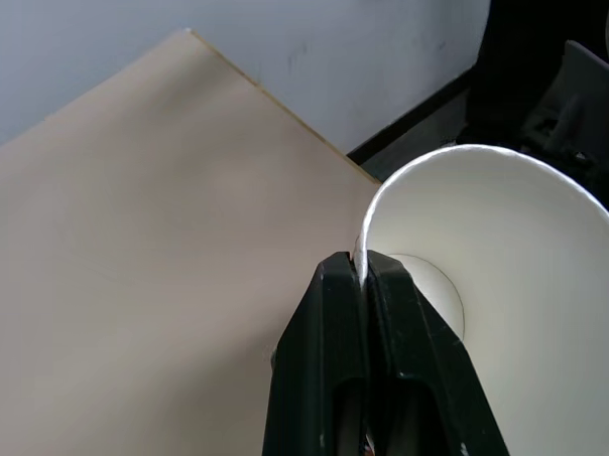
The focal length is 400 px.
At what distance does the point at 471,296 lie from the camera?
0.143 m

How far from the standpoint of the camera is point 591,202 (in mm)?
90

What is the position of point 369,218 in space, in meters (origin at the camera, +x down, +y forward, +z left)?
(-0.002, 0.085, -0.014)

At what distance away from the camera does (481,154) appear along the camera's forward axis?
91mm

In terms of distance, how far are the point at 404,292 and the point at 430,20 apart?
1.022 metres

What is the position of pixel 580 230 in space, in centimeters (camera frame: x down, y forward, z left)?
(0.0, 9.5, -6.7)

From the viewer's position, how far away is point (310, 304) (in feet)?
0.228

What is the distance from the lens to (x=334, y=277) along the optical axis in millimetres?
74

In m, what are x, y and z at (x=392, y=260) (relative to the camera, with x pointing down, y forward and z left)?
(0.007, 0.082, -0.018)

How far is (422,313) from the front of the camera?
0.067 m

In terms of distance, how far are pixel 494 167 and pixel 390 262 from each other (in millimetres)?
38

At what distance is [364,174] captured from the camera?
0.354m

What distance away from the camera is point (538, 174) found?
0.305 ft

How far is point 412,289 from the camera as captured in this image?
0.234 feet
